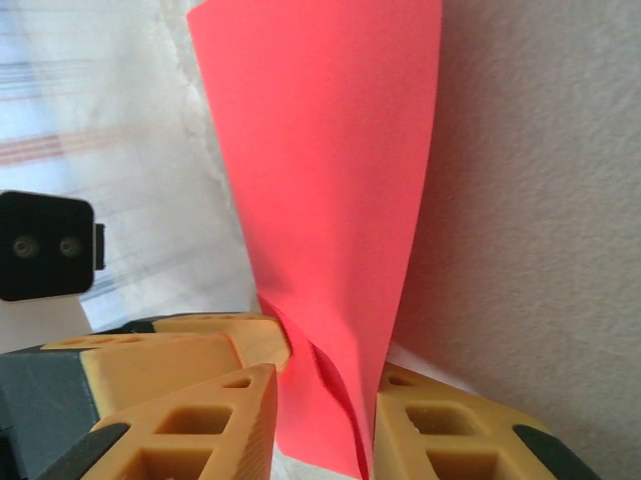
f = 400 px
* **measured depth of the paper seen at column 331, row 180 (centimetres):** 9.6
* **the spot at pixel column 362, row 369 camera depth (centimetres):** 9.6
* **the spot at pixel column 350, row 339 depth estimate (centimetres):** 10.4
* **shallower of the spot at pixel column 83, row 153 and the spot at pixel column 148, row 351:** spot at pixel column 148, row 351
* **distance from camera to the spot at pixel column 290, row 142 (centimetres):** 10.5
* **the spot at pixel column 76, row 220 z distance from camera (centimetres):** 17.1
* **the spot at pixel column 242, row 161 depth (centimetres):** 12.7
